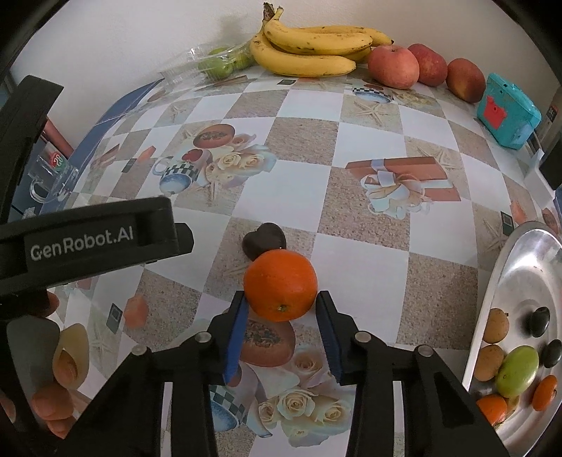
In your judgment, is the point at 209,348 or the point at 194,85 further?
the point at 194,85

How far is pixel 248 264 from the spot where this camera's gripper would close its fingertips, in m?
0.035

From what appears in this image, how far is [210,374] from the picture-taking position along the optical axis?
0.206 feet

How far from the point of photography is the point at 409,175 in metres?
0.149

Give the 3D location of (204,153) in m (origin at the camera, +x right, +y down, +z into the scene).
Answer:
(-0.077, -0.091, 0.200)

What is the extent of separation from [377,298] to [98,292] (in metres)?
0.251

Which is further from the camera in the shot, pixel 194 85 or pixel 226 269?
pixel 194 85

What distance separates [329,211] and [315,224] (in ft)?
0.047

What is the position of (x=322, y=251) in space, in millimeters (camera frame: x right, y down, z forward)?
(28, 6, 140)

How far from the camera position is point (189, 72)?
301mm

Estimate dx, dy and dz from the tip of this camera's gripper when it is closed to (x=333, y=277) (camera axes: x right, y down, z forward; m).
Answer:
(0.032, -0.014, 0.003)

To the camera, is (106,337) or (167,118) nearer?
(106,337)

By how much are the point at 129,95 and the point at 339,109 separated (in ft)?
2.105

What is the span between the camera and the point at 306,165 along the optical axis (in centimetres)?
16.9

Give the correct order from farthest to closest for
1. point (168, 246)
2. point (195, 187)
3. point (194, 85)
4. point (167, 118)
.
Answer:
1. point (194, 85)
2. point (167, 118)
3. point (195, 187)
4. point (168, 246)

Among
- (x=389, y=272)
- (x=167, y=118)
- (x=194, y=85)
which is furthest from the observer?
(x=194, y=85)

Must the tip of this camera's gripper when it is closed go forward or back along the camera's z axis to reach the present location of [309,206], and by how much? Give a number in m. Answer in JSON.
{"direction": "forward", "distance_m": 0.025}

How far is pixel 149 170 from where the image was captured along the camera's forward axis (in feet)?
0.693

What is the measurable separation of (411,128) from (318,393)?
0.244 m

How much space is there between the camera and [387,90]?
0.662ft

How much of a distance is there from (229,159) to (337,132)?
0.105m

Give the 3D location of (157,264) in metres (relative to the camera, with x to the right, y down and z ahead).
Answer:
(-0.102, 0.019, 0.158)

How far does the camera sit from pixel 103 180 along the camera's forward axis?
236 mm

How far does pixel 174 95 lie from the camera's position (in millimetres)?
292

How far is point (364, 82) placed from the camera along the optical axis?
216mm

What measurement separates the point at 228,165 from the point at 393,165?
14.6 cm

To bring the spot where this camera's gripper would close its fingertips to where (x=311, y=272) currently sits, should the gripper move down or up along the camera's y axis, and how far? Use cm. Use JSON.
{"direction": "up", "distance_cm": 2.1}
